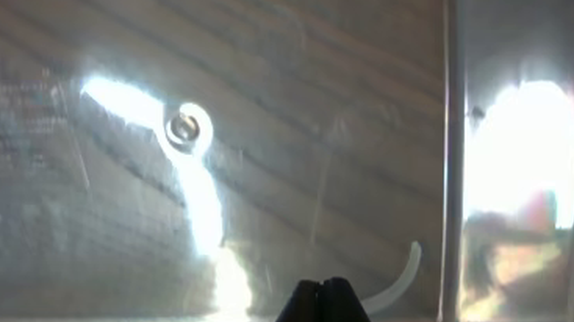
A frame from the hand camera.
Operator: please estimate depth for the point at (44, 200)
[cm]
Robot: 19.2 centimeters
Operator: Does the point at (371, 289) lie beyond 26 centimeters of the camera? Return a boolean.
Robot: false
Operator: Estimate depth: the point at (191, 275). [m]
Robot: 0.194 meters
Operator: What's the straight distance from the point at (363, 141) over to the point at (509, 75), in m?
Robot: 0.049 meters
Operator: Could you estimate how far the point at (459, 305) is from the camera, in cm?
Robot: 17.8 centimeters
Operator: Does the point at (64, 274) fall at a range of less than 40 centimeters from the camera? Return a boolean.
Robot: true
